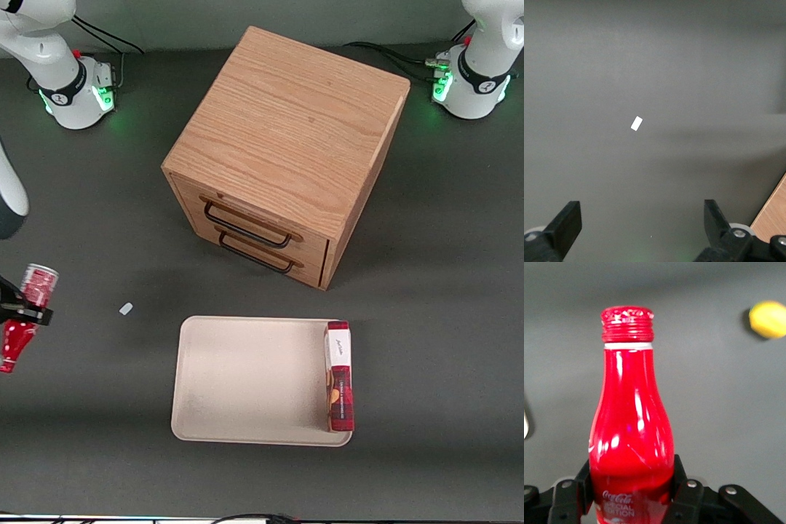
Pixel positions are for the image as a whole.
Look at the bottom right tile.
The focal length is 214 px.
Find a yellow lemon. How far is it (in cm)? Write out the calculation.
Location: (772, 319)
Opposite edges: (772, 301), (772, 338)
Size in pixels = 338 - 301 = 37 px
Actual size ~ 6.6 cm
Distance = focal length * actual size / size in pixels = 214 * 6.6 / 37 = 38.2 cm
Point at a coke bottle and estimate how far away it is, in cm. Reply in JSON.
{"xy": [631, 425], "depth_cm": 12.0}
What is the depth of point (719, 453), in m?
0.47
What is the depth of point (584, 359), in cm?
40.4
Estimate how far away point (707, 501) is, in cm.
9.9
